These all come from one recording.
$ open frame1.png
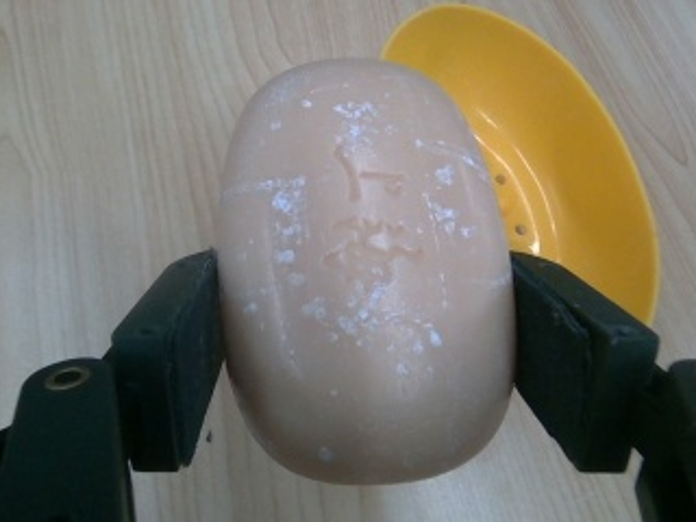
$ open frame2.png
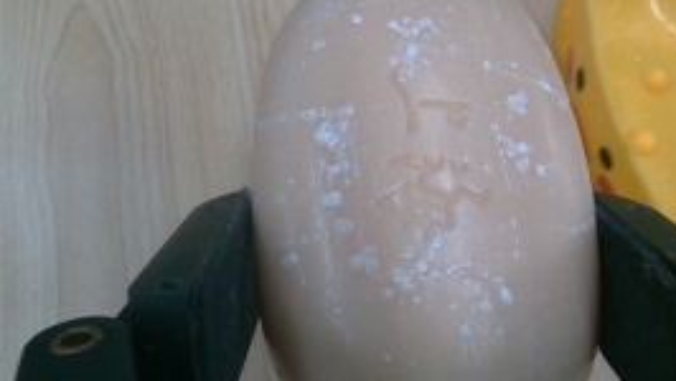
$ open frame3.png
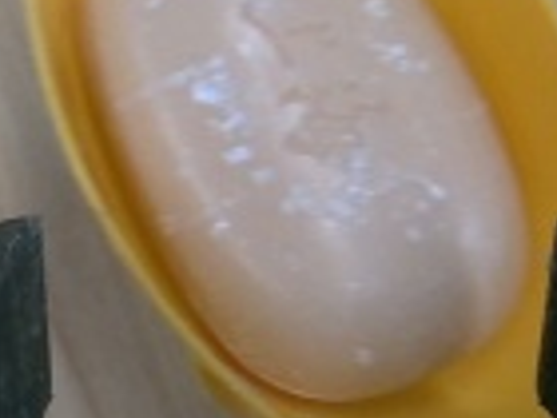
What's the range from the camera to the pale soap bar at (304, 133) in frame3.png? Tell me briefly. Somewhere near 126 millimeters.
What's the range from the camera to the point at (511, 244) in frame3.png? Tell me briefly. Estimated at 132 millimeters.
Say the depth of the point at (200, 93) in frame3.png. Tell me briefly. Estimated at 126 millimeters.
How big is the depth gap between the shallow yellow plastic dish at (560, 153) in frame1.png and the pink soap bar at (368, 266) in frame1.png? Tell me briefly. Approximately 87 millimeters.
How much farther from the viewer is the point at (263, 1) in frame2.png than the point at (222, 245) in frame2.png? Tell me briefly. 120 millimeters, approximately.
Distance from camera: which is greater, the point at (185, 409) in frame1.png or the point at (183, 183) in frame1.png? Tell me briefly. My answer is the point at (183, 183) in frame1.png.
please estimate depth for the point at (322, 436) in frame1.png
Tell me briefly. It's about 74 millimeters away.
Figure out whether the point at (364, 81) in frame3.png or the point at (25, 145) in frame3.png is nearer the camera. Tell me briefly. The closer one is the point at (364, 81) in frame3.png.
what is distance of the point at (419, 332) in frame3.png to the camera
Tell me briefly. Estimated at 124 millimeters.
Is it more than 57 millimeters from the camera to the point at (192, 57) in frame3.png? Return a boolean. true
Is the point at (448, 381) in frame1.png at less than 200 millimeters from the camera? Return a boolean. true
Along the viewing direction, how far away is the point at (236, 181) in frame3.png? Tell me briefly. About 122 millimeters.
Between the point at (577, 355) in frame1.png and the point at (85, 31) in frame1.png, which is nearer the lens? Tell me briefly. The point at (577, 355) in frame1.png is in front.
